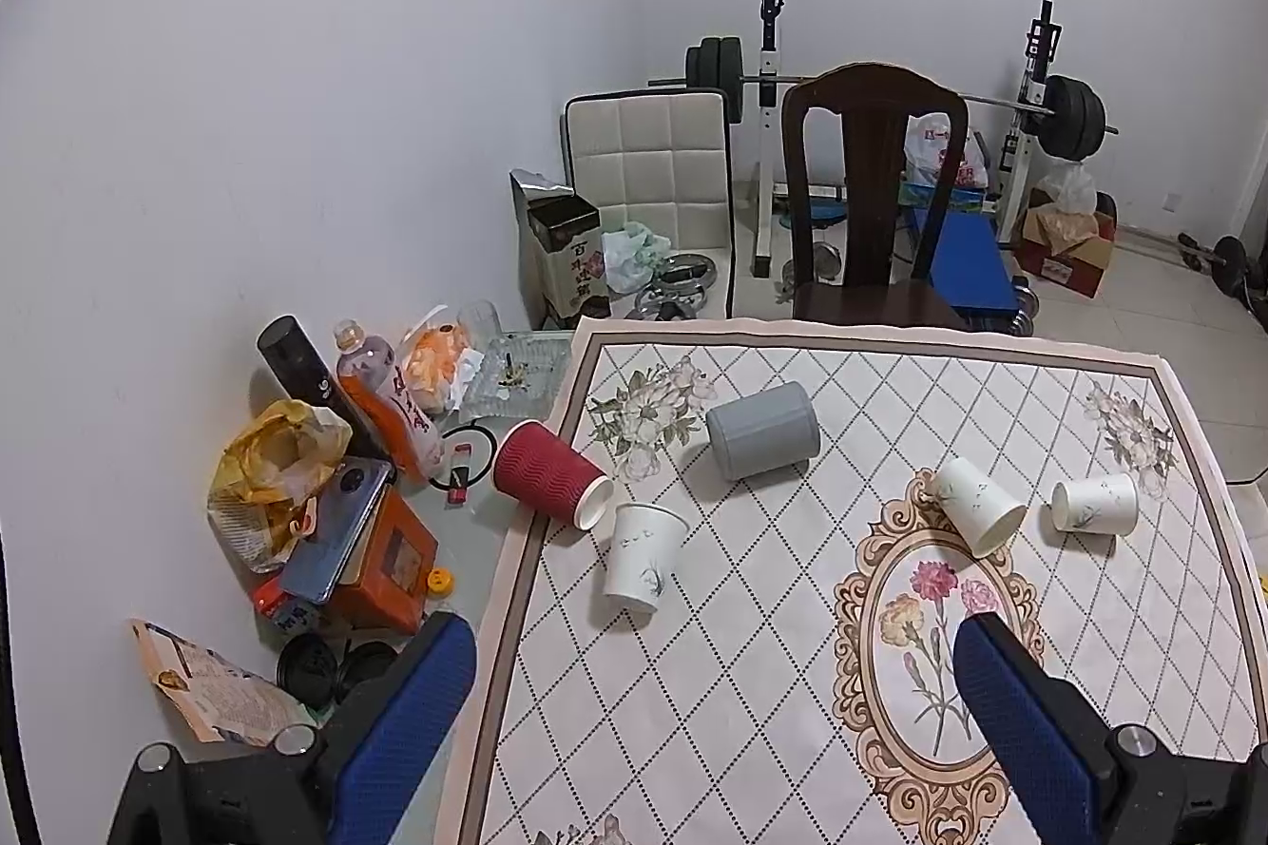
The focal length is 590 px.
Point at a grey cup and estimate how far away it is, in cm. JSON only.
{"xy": [772, 429], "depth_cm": 58.9}
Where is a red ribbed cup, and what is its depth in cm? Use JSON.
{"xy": [540, 467], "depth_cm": 57.3}
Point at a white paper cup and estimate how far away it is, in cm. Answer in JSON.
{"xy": [972, 502], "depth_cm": 53.7}
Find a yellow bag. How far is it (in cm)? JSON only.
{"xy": [286, 454], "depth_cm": 49.0}
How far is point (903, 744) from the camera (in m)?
0.450
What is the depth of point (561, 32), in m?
1.157
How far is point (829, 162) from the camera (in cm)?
221.9
